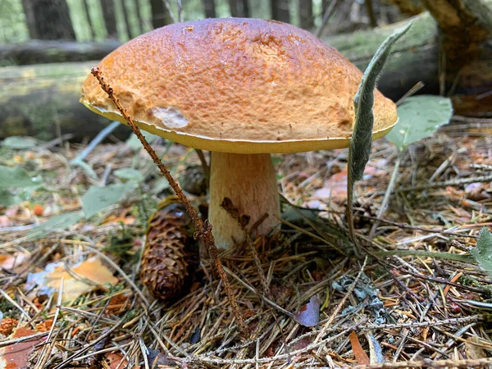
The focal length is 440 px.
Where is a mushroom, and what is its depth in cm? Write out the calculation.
Pixel: (238, 102)
Endpoints: (88, 77), (388, 131)
Apparent size = √((388 - 88)² + (131 - 77)²) = 305 px
True size ≈ 15.8 cm
Depth = focal length · true size / apparent size = 440 · 15.8 / 305 = 22.8 cm
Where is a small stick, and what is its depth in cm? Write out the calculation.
Pixel: (177, 189)
Endpoints: (96, 66), (246, 330)
Apparent size = √((246 - 96)² + (330 - 66)²) = 304 px
True size ≈ 15.6 cm
Depth = focal length · true size / apparent size = 440 · 15.6 / 304 = 22.6 cm
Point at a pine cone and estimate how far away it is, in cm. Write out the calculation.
Pixel: (168, 251)
Endpoints: (163, 298), (173, 197)
Apparent size = √((173 - 163)² + (298 - 197)²) = 101 px
True size ≈ 6.6 cm
Depth = focal length · true size / apparent size = 440 · 6.6 / 101 = 28.8 cm
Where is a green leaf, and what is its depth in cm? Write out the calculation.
Pixel: (366, 107)
Endpoints: (353, 178), (409, 22)
Apparent size = √((409 - 353)² + (178 - 22)²) = 166 px
True size ≈ 8.0 cm
Depth = focal length · true size / apparent size = 440 · 8.0 / 166 = 21.2 cm
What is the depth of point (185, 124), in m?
0.213
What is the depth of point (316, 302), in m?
0.247
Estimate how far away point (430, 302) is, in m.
0.234
